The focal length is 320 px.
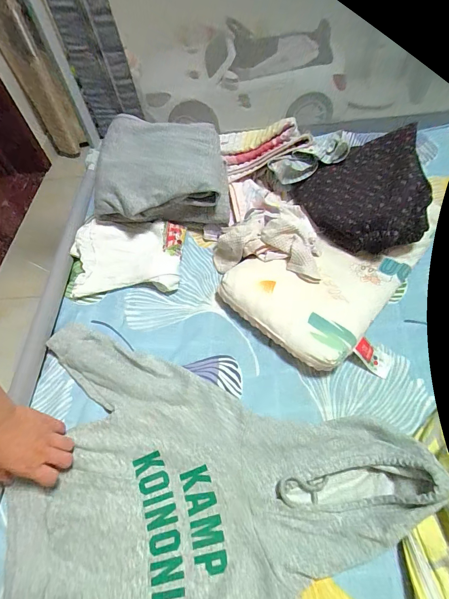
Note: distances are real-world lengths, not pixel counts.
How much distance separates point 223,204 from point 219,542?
0.568m

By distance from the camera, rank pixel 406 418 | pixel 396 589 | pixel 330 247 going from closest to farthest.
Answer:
pixel 396 589, pixel 406 418, pixel 330 247

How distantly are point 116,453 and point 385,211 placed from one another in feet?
1.980

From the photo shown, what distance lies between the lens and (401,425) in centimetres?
49.6

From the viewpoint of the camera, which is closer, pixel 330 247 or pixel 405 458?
pixel 405 458

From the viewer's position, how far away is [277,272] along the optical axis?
1.974 ft

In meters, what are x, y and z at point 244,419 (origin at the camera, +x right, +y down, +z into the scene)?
(0.031, 0.184, 0.492)

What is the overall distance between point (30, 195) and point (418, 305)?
188.3cm

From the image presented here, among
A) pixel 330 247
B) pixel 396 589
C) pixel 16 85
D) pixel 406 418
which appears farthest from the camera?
pixel 16 85

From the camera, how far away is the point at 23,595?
0.380m

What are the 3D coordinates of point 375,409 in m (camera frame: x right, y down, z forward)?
(0.240, 0.175, 0.513)

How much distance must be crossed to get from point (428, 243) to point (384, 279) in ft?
0.406

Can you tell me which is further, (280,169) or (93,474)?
(280,169)

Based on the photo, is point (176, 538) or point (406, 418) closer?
point (176, 538)

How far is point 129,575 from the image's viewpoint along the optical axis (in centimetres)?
40.5

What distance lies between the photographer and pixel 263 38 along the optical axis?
1.916 m

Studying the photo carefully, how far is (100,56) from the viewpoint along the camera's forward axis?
704 millimetres

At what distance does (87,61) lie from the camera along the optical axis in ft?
2.278

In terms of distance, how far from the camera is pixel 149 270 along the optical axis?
61.6cm

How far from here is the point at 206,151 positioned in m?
0.664

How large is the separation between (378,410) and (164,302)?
0.413 metres

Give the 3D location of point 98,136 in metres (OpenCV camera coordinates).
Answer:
(-0.322, -0.417, 0.824)

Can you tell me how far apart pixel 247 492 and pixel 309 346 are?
0.230 metres
